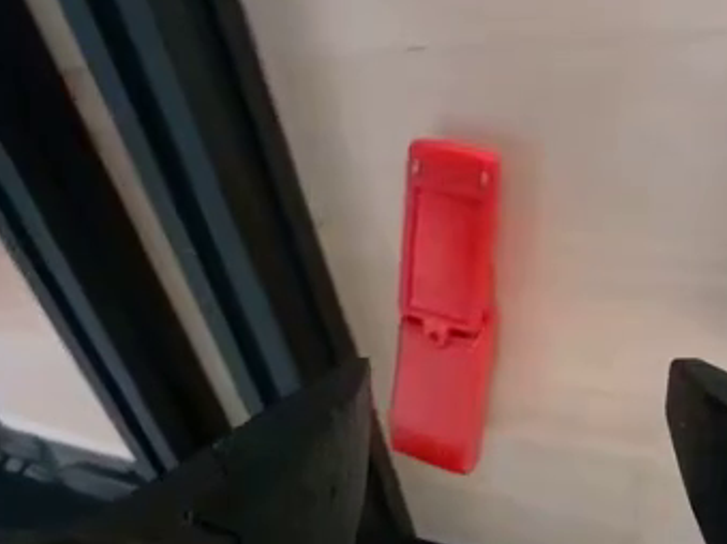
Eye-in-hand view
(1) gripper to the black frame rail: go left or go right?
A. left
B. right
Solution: A. left
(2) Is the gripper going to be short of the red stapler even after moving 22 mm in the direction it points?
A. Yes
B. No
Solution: A. Yes
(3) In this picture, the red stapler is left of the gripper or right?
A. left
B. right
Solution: A. left
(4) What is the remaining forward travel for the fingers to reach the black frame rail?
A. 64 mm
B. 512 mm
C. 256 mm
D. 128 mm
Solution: A. 64 mm
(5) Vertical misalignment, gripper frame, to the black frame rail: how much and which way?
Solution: Up by 5 mm
